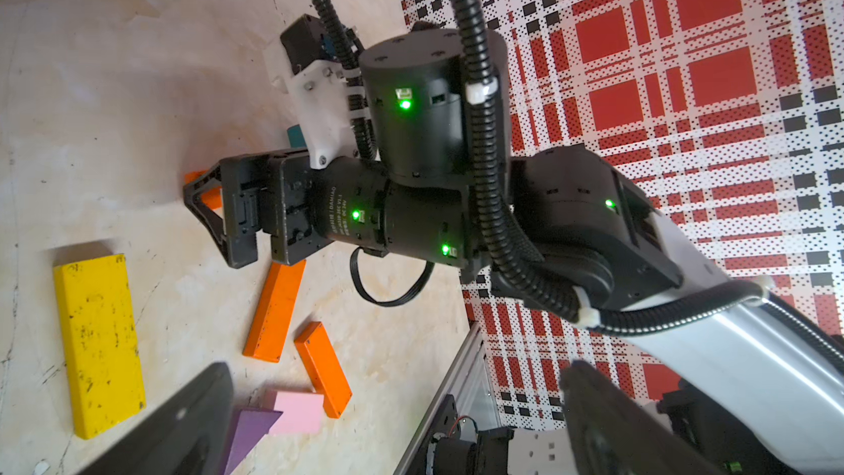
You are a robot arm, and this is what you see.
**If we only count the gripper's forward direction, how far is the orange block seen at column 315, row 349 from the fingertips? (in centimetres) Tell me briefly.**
16.3 centimetres ahead.

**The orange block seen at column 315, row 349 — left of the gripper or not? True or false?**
True

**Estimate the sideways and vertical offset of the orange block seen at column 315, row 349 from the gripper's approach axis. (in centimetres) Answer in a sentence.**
It's 7.7 centimetres left and 18.9 centimetres down in the gripper's frame.

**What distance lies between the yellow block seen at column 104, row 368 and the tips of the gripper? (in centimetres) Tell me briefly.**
Estimated at 19.3 centimetres.

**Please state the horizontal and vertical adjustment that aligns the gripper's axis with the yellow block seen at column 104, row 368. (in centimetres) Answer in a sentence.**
Shift 16.3 centimetres left and 8.2 centimetres down.

